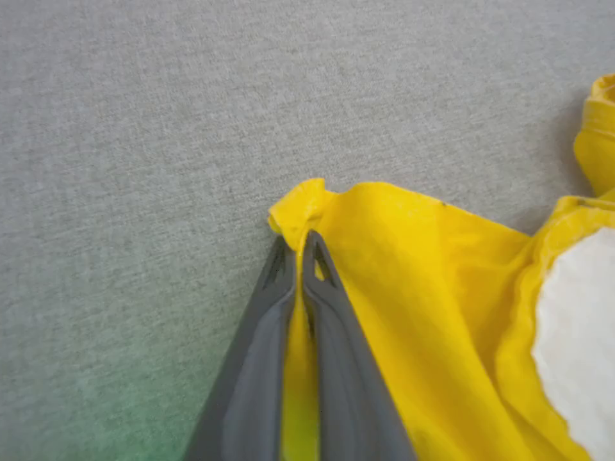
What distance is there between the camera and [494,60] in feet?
0.48

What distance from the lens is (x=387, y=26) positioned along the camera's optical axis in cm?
14.4

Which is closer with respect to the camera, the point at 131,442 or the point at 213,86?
the point at 131,442

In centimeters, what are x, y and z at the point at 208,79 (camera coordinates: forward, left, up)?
(11.9, 3.9, 6.0)

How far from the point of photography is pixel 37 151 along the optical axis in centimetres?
9.9

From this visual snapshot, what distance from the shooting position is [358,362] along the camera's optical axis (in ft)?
0.21

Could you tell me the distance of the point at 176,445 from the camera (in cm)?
8.2

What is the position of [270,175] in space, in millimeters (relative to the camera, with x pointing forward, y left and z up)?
(110, 13, 20)

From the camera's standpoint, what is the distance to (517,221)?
0.394 feet

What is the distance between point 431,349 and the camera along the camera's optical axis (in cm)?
8.6

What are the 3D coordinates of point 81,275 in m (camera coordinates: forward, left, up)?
(0.090, 0.068, -0.014)

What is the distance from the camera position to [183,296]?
0.306ft

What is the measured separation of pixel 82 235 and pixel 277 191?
0.209 feet

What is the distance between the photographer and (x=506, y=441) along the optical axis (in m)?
0.08

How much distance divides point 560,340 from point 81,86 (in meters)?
0.18

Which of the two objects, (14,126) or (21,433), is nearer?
(21,433)

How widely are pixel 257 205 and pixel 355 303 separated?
45 mm

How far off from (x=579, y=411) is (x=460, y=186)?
7.6cm

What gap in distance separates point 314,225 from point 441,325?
4.6cm

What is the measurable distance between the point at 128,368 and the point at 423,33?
180mm
